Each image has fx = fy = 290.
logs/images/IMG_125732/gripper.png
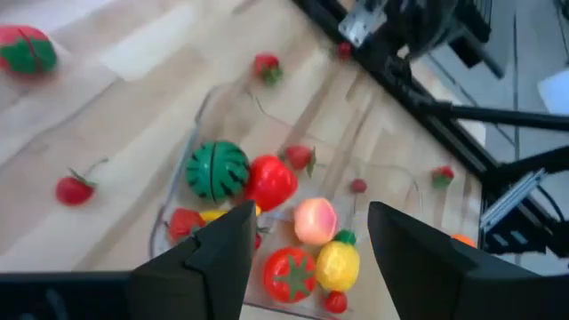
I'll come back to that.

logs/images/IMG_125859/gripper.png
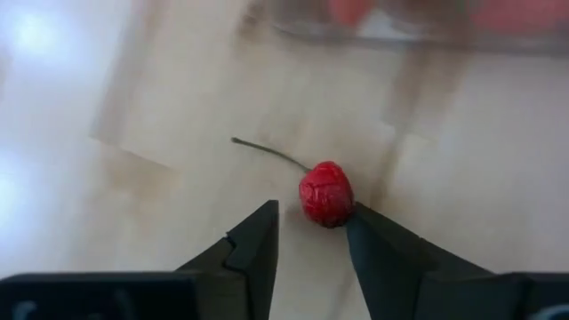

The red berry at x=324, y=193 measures 17 millimeters across.
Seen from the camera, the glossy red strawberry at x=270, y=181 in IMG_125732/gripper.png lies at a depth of 294 millimeters.
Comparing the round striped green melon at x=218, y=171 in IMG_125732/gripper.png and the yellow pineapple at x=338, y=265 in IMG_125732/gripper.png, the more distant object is the yellow pineapple.
